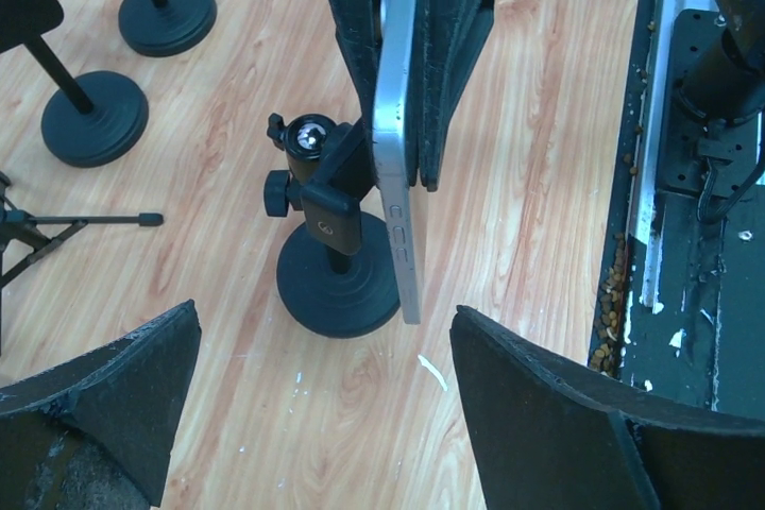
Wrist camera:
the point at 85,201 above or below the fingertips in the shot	above
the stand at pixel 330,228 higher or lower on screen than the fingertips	higher
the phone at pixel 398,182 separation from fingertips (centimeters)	5
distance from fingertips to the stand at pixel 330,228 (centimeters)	5
